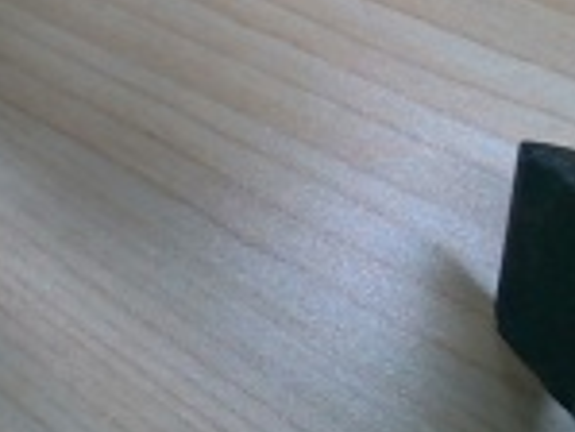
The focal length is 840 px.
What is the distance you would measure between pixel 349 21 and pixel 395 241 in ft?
0.12

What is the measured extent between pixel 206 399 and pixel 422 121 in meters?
0.05

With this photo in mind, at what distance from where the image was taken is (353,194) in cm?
11.6

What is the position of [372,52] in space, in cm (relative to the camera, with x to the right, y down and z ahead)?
(1.2, -2.4, 12.6)

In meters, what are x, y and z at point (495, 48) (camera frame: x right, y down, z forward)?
(0.030, -0.025, 0.130)

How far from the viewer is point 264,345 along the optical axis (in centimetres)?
10.5

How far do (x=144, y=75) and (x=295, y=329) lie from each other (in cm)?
4.1

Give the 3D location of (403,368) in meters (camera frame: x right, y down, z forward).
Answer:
(0.013, 0.018, 0.107)

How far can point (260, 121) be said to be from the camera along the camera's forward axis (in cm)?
11.8

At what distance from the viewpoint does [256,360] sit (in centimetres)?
10.4

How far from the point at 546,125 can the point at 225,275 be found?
51 millimetres

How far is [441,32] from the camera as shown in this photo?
0.424 feet

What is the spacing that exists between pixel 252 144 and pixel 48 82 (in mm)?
30

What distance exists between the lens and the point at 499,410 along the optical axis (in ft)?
0.35

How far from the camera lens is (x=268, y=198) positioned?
113mm

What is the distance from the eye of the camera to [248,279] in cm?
10.8

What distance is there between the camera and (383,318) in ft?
0.36

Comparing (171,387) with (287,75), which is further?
(287,75)

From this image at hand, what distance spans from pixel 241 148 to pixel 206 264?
1.8cm
